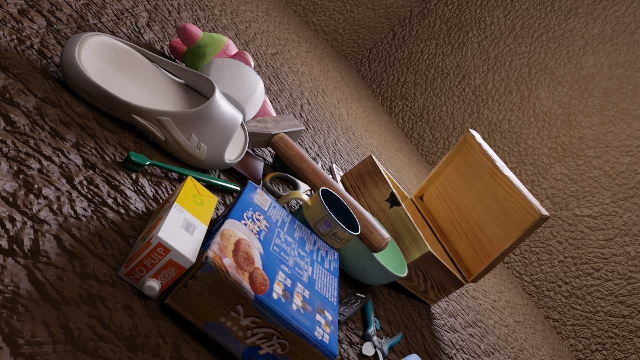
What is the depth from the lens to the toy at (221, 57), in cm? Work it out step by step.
Edge pixels: (176, 27), (276, 114)
Physical size across the line of sight ≈ 23.6 cm
Size in the image = √((276 - 176)² + (114 - 27)²) = 133 px
Focal length ≈ 460 px
Depth = focal length × physical size / size in the image = 460 × 23.6 / 133 = 81.6 cm
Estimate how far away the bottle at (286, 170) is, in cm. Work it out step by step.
Edge pixels: (272, 162), (321, 166)
Physical size across the line of sight ≈ 9.7 cm
Size in the image = √((321 - 272)² + (166 - 162)²) = 49 px
Depth = focal length × physical size / size in the image = 460 × 9.7 / 49 = 91.1 cm
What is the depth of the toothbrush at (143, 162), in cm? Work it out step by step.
Edge pixels: (125, 158), (238, 192)
Physical size across the line of sight ≈ 15.1 cm
Size in the image = √((238 - 125)² + (192 - 158)²) = 118 px
Depth = focal length × physical size / size in the image = 460 × 15.1 / 118 = 58.9 cm
